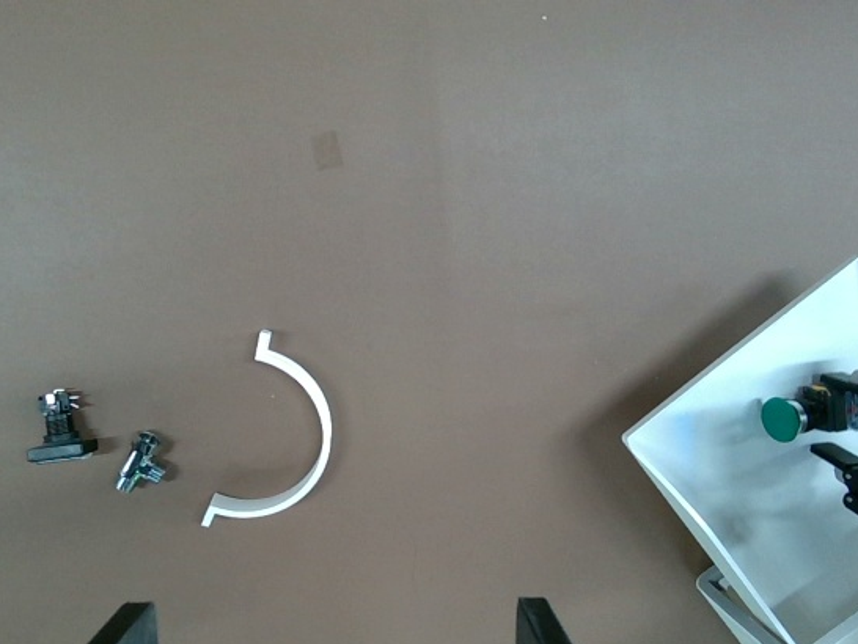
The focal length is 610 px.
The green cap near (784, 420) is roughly 0.04 metres across.
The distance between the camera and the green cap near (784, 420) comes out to 0.52 metres.
